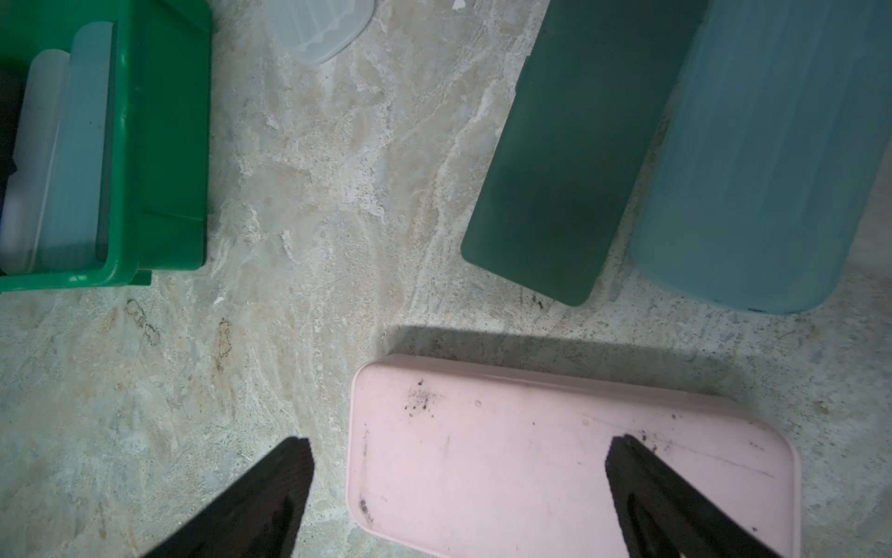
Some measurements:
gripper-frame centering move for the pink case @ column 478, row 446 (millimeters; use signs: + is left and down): (-14, 50)
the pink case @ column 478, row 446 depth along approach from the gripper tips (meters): 0.04
